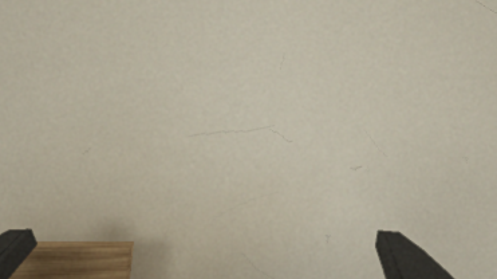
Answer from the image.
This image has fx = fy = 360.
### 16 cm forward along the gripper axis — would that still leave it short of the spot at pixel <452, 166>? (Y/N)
N.

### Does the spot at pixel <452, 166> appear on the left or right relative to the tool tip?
Hmm, right.

